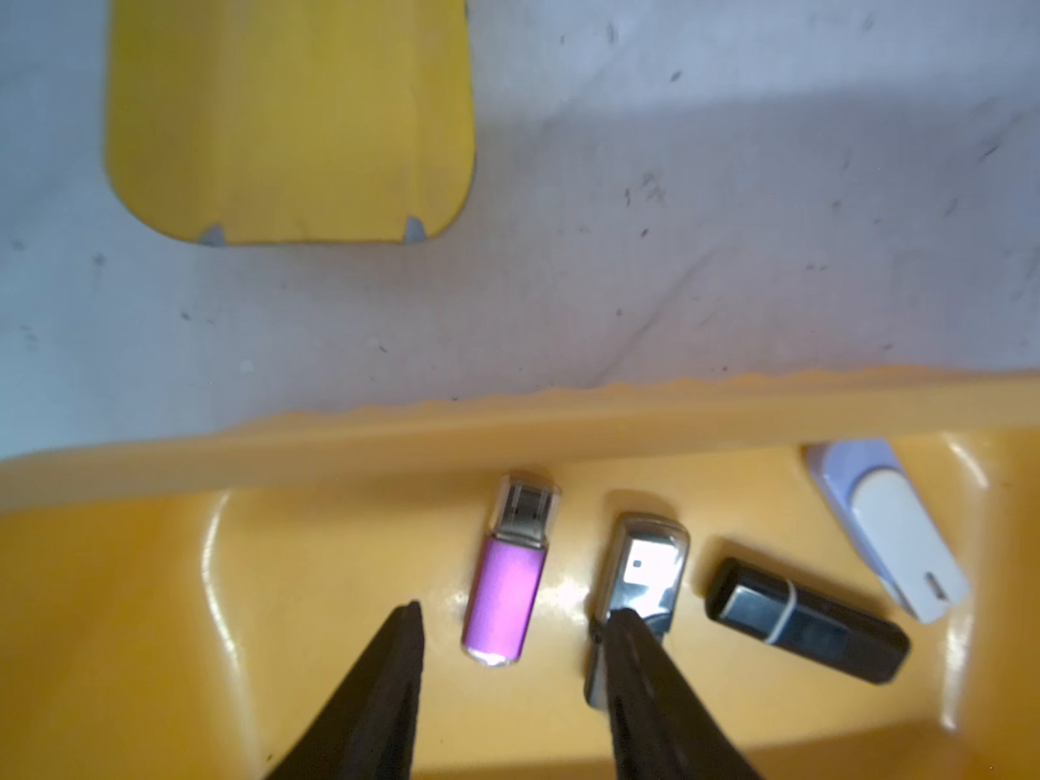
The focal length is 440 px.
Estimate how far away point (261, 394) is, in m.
0.117
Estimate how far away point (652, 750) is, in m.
0.071
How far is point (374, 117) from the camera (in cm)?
9.2
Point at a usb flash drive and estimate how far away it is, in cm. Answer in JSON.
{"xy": [515, 550], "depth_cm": 11.4}
